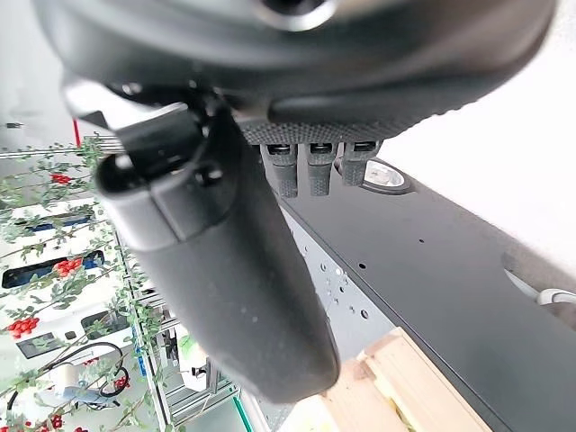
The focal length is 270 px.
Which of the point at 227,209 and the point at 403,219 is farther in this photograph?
the point at 403,219

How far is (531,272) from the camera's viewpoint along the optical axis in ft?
1.543

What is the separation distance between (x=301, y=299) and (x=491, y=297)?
1.526 feet

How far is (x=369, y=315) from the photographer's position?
1.226 feet

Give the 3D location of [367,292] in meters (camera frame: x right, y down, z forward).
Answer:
(0.115, 0.097, 0.385)

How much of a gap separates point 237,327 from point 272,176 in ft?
0.323

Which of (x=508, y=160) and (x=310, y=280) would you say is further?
(x=508, y=160)

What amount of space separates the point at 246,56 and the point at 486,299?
496 mm

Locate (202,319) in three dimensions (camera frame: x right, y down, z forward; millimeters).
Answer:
(-20, 22, 64)

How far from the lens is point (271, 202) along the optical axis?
66mm

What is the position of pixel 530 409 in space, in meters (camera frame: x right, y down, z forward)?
(0.265, 0.201, 0.288)

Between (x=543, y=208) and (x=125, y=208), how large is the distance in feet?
2.204

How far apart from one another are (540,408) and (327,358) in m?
0.369

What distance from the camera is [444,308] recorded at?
38.3 cm

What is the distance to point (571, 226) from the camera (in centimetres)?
46.9

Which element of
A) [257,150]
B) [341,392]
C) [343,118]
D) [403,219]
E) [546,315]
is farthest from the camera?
[403,219]

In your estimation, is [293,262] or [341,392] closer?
[293,262]

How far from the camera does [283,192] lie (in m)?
0.156

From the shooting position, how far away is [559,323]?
38.8 centimetres

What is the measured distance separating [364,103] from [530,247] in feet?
2.150

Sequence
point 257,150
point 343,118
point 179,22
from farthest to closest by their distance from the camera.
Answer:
point 257,150 > point 343,118 > point 179,22

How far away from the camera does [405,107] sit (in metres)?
0.059

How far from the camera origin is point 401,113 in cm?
6.2
